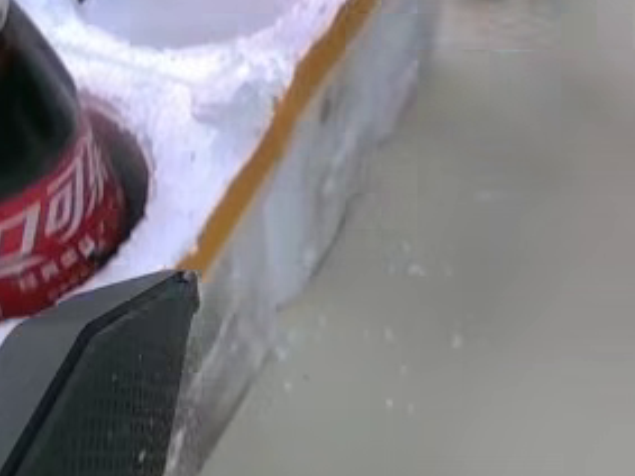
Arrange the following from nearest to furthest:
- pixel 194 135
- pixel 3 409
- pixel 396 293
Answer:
pixel 3 409 → pixel 194 135 → pixel 396 293

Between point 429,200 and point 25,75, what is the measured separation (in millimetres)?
174

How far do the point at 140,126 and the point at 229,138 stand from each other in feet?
0.075

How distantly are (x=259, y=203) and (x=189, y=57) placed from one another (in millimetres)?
42

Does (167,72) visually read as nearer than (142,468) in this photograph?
No

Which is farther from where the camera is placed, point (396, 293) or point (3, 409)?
point (396, 293)

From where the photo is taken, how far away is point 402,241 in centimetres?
30.7

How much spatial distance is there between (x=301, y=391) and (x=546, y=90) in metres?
0.164

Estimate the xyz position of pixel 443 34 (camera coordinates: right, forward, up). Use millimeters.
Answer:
(54, 375, 87)

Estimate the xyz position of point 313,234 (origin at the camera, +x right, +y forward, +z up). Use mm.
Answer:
(-1, 281, 1)

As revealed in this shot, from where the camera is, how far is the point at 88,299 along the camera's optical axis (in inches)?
3.55

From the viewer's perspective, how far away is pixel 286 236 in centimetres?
25.7

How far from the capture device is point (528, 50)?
367 mm

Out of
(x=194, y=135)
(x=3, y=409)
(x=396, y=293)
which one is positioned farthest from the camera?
(x=396, y=293)

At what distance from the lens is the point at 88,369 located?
0.249 ft

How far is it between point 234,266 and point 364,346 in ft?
0.245

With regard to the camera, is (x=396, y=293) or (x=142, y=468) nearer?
(x=142, y=468)

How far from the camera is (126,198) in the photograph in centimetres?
21.2

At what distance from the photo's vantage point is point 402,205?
0.317 m

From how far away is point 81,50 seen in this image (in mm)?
234

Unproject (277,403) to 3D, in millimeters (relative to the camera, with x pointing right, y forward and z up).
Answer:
(-12, 272, -50)

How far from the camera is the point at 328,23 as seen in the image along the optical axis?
23.7 centimetres

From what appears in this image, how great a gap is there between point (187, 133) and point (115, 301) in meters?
0.128
